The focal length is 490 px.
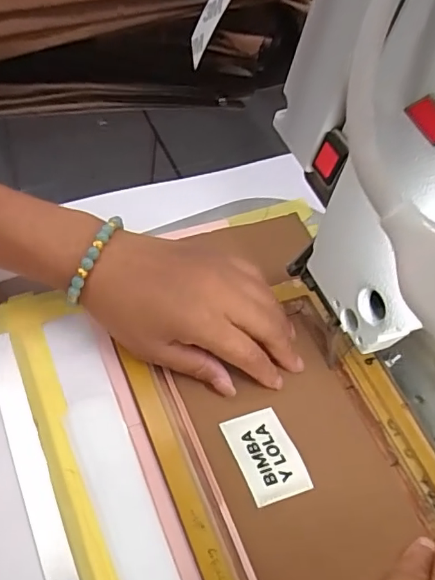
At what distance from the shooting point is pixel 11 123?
555 mm

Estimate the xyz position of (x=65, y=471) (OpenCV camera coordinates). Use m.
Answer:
(-0.097, 0.115, 0.282)

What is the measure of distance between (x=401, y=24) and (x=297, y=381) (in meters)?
0.214

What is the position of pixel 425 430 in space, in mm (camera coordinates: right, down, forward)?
(128, 95, 339)

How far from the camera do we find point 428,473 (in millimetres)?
327

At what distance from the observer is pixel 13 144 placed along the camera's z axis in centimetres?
57.8

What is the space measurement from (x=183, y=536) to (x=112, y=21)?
464 millimetres

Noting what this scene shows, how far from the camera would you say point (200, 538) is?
10.69 inches

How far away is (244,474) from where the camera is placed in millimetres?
303

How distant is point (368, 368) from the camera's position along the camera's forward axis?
360 millimetres

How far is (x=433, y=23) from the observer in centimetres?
20.4

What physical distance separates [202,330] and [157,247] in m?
0.064

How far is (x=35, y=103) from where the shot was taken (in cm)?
52.6

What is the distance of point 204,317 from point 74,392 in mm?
103

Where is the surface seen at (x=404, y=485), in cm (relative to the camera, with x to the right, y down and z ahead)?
(11.3, 12.8, 32.5)

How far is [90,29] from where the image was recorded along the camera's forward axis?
0.500 metres

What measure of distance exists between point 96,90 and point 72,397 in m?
0.362

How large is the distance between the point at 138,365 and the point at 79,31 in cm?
35.2
